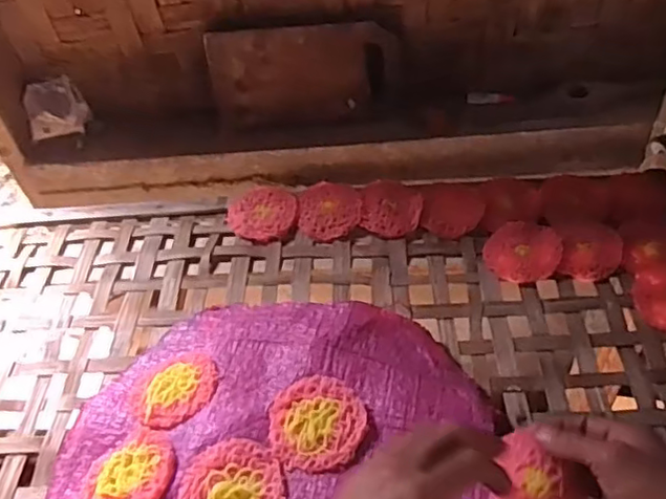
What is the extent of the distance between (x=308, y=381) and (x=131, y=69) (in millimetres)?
645

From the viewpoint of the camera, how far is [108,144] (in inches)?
41.52

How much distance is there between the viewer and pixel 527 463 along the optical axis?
45.2 cm

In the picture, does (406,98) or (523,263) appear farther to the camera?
(406,98)

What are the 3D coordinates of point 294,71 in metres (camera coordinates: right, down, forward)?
(-0.057, -0.265, 0.963)

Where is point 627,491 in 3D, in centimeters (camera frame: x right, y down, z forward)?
(18.3, 15.0, 38.9)

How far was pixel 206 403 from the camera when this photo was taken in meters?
0.552

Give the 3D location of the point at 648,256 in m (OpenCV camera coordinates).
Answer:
(0.325, 0.007, 0.643)

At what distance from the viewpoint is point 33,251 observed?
2.433 ft

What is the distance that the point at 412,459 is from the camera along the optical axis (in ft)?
1.241

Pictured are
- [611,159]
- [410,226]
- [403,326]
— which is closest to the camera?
[403,326]

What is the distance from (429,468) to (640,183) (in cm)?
48.0

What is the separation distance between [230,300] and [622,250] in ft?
1.344

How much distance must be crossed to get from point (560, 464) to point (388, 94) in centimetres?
67.0

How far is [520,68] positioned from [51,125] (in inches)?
28.75

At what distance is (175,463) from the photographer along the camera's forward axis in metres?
0.513

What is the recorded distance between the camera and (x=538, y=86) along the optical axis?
39.19 inches

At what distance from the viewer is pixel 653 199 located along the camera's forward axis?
68.7 cm

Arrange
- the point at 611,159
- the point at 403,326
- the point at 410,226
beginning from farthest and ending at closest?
the point at 611,159
the point at 410,226
the point at 403,326

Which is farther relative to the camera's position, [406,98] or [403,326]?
[406,98]

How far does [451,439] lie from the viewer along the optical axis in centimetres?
39.0

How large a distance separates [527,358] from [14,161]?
816mm

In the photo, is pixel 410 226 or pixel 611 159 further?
pixel 611 159
